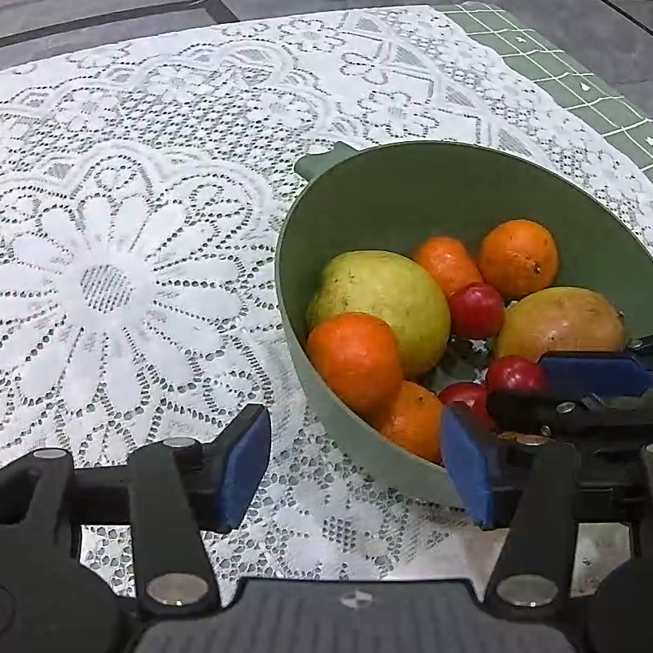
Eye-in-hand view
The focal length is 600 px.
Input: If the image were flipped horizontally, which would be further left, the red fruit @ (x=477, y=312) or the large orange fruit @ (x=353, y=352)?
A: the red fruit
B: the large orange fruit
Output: A
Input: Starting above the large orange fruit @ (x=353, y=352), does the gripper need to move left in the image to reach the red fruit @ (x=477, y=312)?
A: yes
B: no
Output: B
